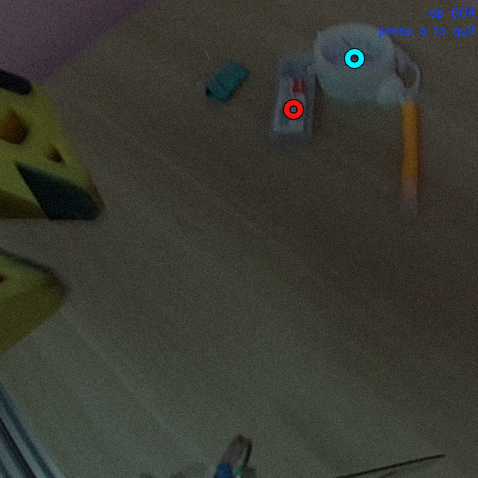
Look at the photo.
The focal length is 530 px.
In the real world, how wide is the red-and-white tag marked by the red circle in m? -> 0.042 meters
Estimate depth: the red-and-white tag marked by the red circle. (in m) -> 0.505 meters
